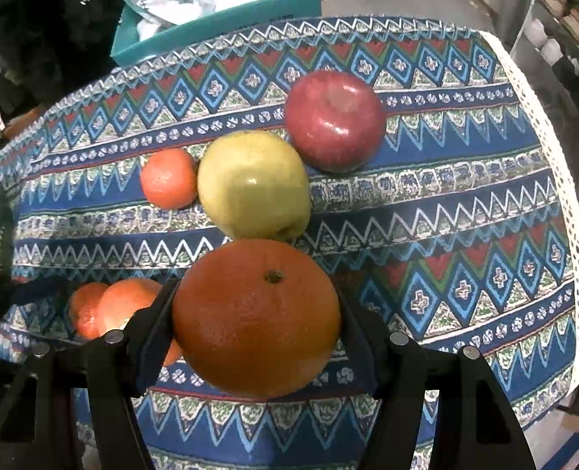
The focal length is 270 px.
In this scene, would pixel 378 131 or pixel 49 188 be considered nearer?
pixel 378 131

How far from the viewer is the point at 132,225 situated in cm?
20.1

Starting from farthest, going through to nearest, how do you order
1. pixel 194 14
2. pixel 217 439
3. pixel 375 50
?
1. pixel 194 14
2. pixel 375 50
3. pixel 217 439

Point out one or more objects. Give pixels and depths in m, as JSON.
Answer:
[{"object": "red apple", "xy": [335, 119], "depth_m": 0.146}, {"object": "yellow apple", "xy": [253, 184], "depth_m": 0.144}, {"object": "small orange", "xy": [169, 178], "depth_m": 0.167}, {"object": "tablecloth", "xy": [463, 206], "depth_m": 0.176}]

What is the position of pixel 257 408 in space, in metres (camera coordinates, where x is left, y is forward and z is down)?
(0.017, 0.147, 0.114)

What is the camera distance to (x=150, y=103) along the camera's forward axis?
0.729ft

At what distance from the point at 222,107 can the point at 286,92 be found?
6.0cm

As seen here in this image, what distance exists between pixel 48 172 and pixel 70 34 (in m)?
0.44

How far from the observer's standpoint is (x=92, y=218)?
0.20 meters

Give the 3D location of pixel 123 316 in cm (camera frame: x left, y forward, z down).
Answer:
(9.3, 12.6, 4.9)

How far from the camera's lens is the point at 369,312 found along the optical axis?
0.299ft

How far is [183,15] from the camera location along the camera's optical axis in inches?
12.10

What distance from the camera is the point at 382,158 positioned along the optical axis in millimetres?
196

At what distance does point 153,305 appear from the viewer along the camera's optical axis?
3.48 inches

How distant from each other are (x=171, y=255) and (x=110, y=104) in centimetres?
19.6

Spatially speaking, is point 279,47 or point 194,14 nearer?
point 279,47

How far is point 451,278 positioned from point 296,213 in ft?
0.41

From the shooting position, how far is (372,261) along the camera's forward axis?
0.589 ft
